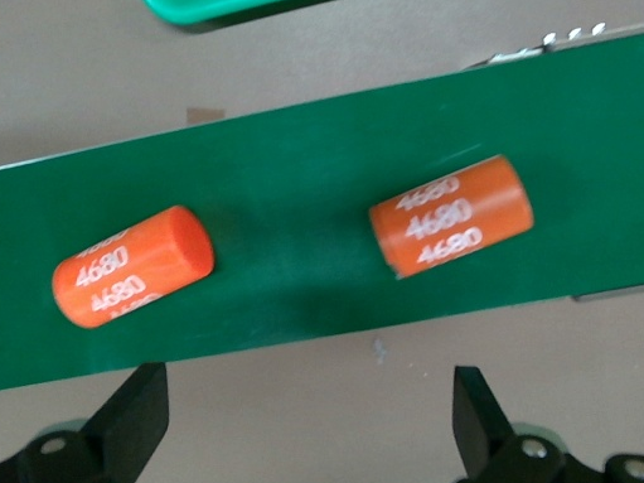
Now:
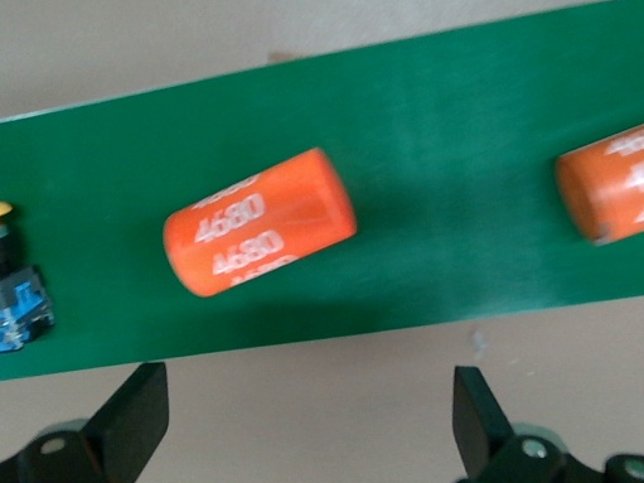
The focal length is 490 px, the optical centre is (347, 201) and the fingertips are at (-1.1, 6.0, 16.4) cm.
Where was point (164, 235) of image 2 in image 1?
[53, 280]
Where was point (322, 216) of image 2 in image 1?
[175, 262]
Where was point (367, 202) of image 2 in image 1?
[227, 244]
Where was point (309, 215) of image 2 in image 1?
[164, 262]
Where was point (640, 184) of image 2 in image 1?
[417, 233]
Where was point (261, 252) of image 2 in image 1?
[129, 292]
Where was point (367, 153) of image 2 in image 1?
[225, 205]
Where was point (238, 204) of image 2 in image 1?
[109, 255]
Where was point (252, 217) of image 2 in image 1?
[119, 265]
